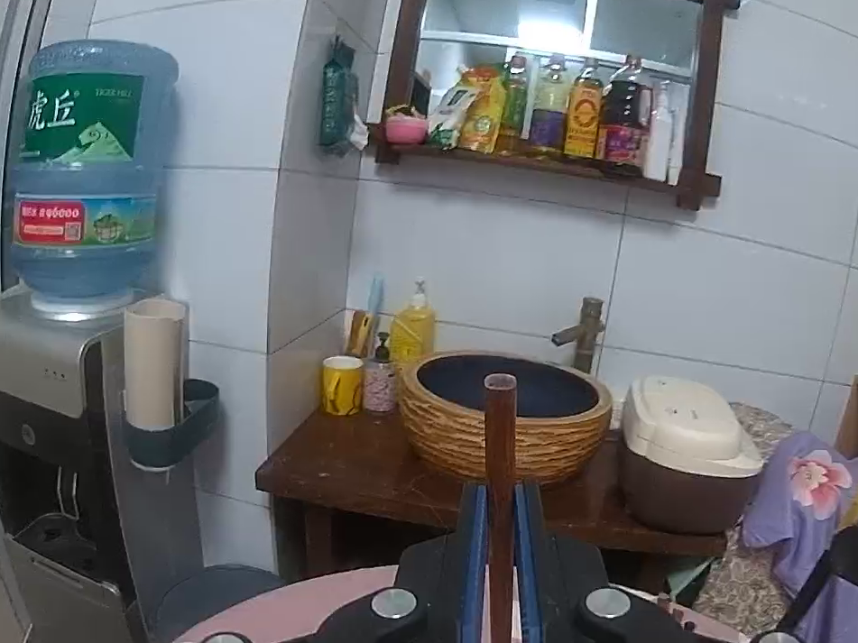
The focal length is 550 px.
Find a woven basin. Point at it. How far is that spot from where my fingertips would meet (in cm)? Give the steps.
Where the fingertips would meet: at (500, 499), depth ≈ 13.1 cm
Woven basin: at (447, 419), depth ≈ 85.4 cm
Ahead = object depth - fingertip depth = 85.4 - 13.1 = 72.3 cm
Right of the fingertips ≈ -8.4 cm
Down from the fingertips ≈ 6.5 cm
Straight-line distance = √(ahead² + right² + down²) = √(72.3² + (-8.4)² + 6.5²) = 73.1 cm
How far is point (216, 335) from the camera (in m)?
0.850
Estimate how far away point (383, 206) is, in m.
1.181
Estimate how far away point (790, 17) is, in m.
1.005
